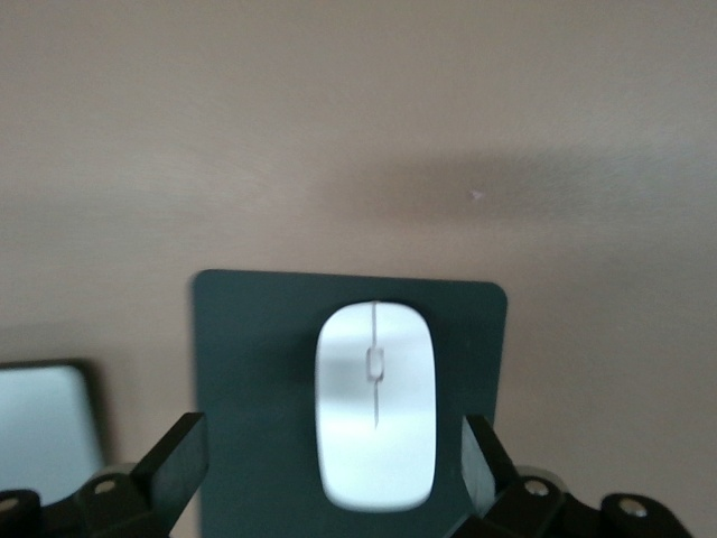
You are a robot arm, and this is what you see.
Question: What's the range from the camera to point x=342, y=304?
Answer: 22.5 centimetres

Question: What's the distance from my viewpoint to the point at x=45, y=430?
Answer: 22.9 centimetres

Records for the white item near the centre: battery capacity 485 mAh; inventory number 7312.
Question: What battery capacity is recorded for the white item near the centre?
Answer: 485 mAh

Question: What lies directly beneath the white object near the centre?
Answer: A dark mouse pad

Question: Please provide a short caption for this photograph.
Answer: White computer mouse on a dark pad

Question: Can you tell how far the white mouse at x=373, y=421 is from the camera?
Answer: 21.2 centimetres

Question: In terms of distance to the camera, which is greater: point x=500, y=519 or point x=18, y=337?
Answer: Point x=18, y=337

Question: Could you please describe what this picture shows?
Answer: A white computer mouse rests on a dark mouse pad on a beige surface, with black gripper fingers at the lower edge and part of a light grey, rounded object at the left.

